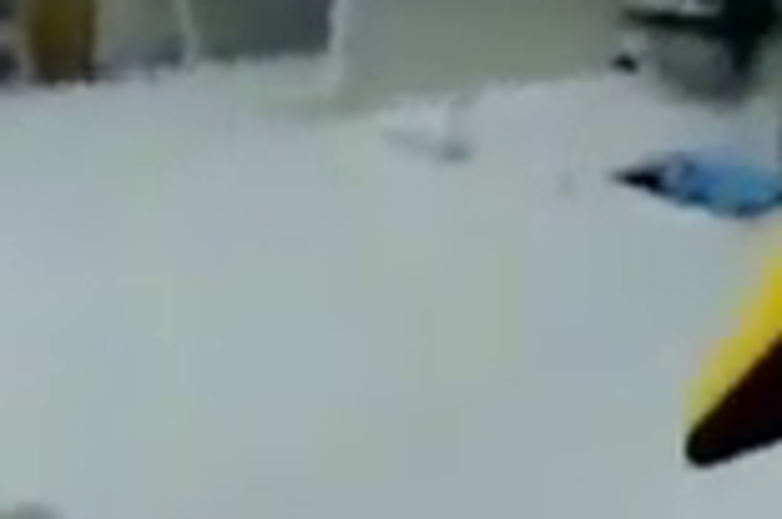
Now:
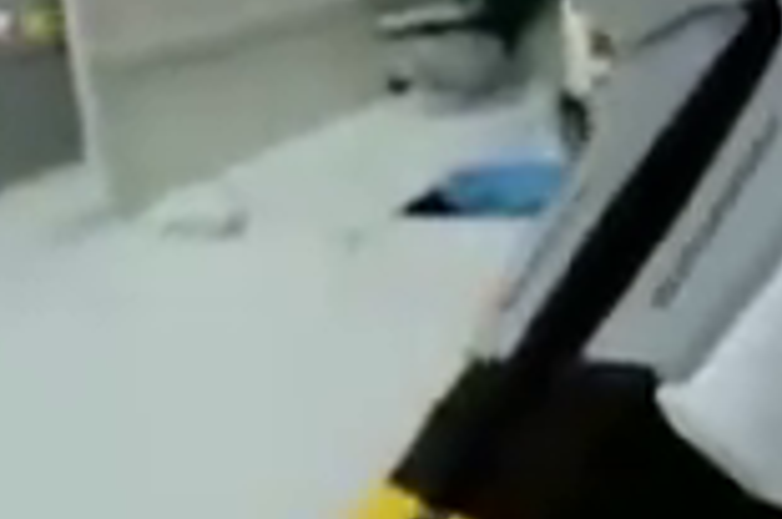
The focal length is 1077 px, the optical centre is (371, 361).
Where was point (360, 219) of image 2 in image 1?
[578, 174]
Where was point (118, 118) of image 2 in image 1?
[366, 20]
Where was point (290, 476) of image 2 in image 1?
[485, 390]
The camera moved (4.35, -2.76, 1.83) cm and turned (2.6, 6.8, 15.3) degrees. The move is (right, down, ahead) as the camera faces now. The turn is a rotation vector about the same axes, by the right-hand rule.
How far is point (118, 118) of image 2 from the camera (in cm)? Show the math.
Same point in image 1: (366, 20)
Lens distortion: too large to triangulate
Depth by eye ≈ 118.3 cm
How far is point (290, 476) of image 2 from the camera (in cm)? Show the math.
Same point in image 1: (485, 390)
Lens distortion: small
With the camera's turn undone = (485, 390) rotated by (-2.6, -6.8, -15.3) degrees = (368, 424)
Shift in x = 368 - 290 = 78 px
Pixels from centre = 368 - 371 = -3 px
Depth = (focal length · move right - pixels from centre · move ahead) / shift = (1077 · 4.35 - (-3) · 1.83) / 78 = (4684.95 - (-5.49)) / 78 = 4690.44 / 78 = 60.1 cm
